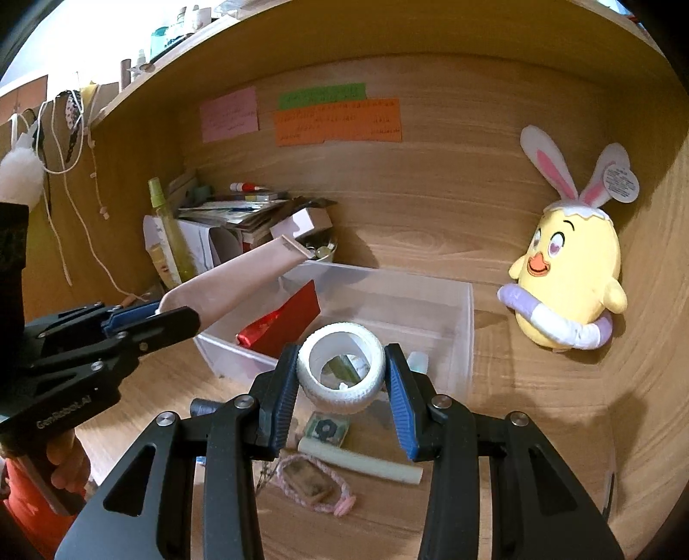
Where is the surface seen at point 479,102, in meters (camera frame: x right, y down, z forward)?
(0.183, -0.242, 0.252)

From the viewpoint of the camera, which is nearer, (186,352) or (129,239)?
(186,352)

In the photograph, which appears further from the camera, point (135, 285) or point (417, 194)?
point (135, 285)

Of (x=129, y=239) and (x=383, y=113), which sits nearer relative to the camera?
(x=383, y=113)

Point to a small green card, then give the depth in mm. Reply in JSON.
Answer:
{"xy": [327, 430], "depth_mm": 212}

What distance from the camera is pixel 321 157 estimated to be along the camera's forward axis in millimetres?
382

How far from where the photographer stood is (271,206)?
1.232 ft

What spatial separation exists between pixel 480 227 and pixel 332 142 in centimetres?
25.6

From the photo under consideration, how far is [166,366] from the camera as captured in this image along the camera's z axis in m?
0.29

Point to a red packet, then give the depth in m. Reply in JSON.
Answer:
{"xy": [282, 325], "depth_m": 0.289}

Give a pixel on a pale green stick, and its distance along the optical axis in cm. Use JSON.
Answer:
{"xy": [360, 461], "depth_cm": 18.3}

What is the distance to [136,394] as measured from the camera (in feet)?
0.82

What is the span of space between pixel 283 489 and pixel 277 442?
166 mm

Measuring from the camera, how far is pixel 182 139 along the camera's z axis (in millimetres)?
446

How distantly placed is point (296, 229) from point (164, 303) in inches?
10.48

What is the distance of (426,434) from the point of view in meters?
0.07

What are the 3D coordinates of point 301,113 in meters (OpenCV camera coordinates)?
(-0.060, -0.272, 0.350)

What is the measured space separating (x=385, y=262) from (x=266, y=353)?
0.26 m

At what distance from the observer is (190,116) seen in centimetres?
40.9

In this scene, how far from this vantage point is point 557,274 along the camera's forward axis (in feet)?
0.69

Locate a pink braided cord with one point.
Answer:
[315,483]

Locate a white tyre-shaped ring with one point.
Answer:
(341, 373)
